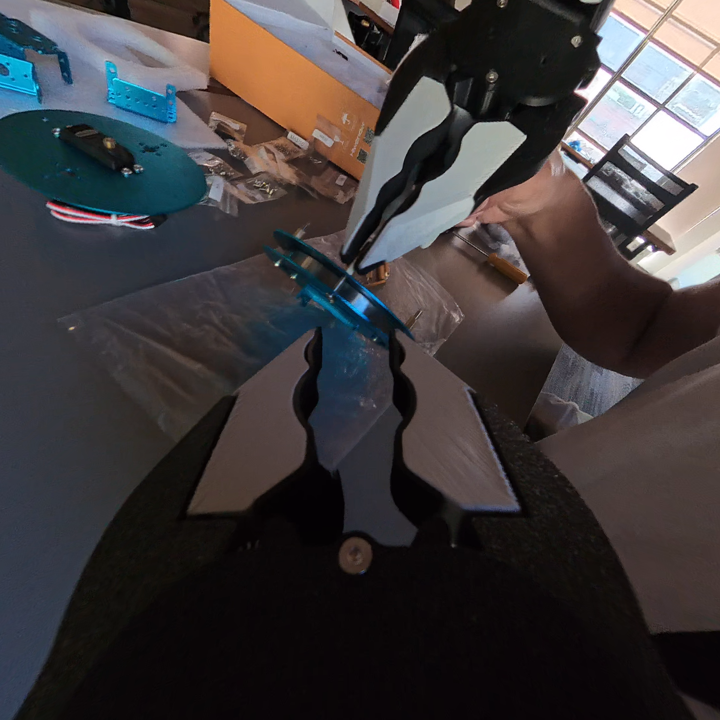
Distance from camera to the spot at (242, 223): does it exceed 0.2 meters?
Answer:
Yep
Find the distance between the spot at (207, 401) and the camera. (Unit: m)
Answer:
0.184 meters
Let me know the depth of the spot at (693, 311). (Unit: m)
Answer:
0.275 meters
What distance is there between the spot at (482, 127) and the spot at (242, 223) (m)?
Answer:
0.222 meters
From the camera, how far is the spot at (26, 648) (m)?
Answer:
0.109 meters
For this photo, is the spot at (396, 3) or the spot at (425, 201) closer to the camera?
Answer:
The spot at (425, 201)
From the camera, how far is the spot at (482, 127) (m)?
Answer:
0.150 meters
